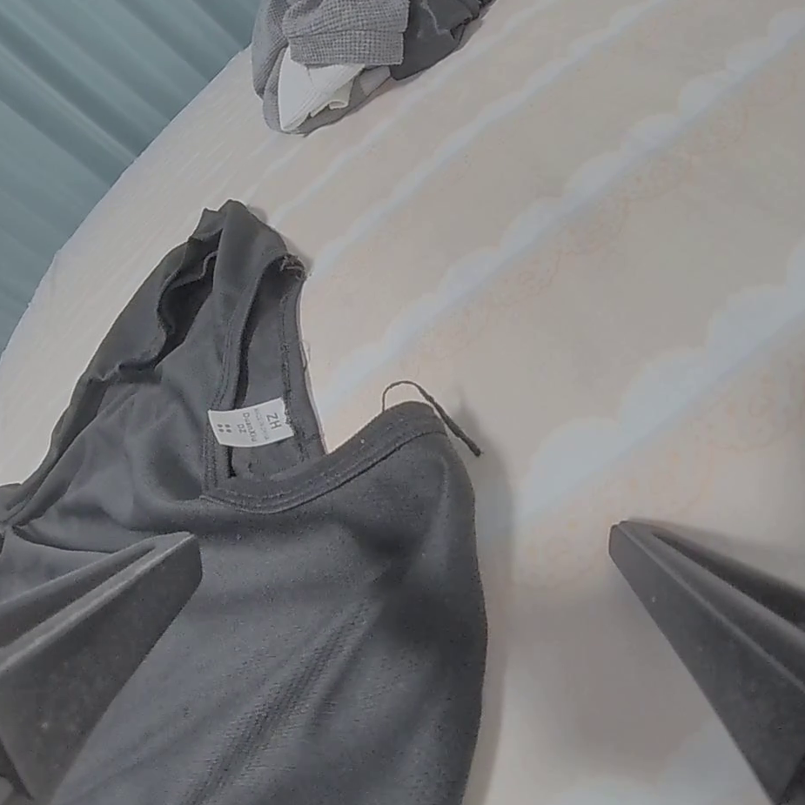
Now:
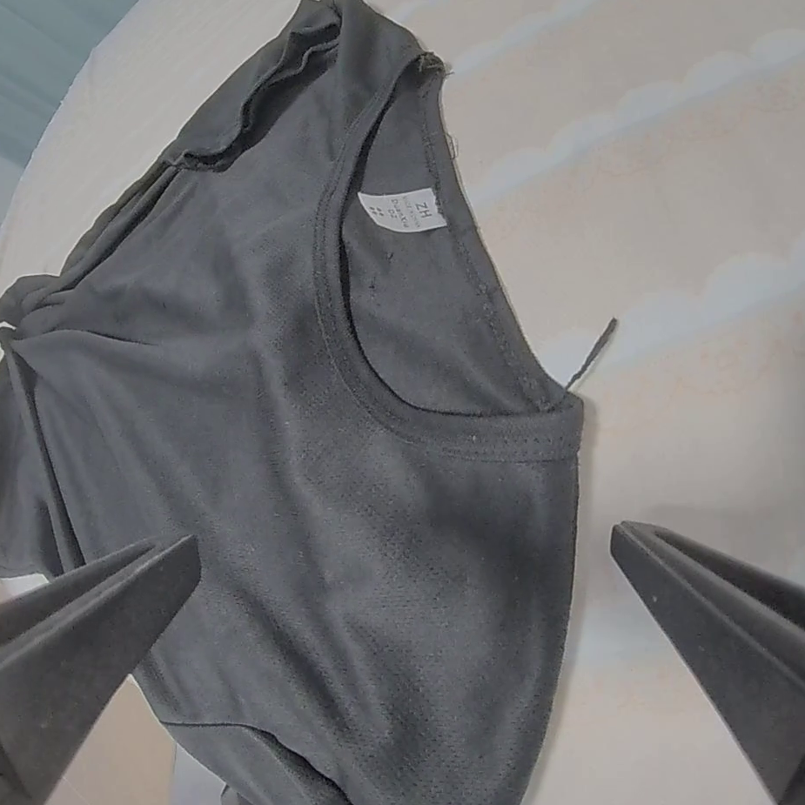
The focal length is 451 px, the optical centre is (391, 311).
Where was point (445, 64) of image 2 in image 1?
[304, 266]
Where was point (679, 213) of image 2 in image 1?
[497, 388]
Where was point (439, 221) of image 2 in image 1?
[288, 431]
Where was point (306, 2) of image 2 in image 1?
[207, 213]
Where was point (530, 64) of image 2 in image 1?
[370, 256]
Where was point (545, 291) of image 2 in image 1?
hidden
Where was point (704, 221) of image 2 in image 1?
[522, 392]
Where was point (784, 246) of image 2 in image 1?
[608, 400]
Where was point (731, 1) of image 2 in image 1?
[545, 143]
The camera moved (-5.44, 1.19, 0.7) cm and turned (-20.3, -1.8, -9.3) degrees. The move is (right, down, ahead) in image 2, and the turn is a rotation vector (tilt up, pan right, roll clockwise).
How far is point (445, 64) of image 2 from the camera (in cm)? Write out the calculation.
In image 1: (304, 266)
Lens distortion: too large to triangulate
Depth ≈ 20.7 cm
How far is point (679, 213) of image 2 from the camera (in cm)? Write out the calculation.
In image 1: (497, 388)
Lens distortion: too large to triangulate
Depth ≈ 12.5 cm
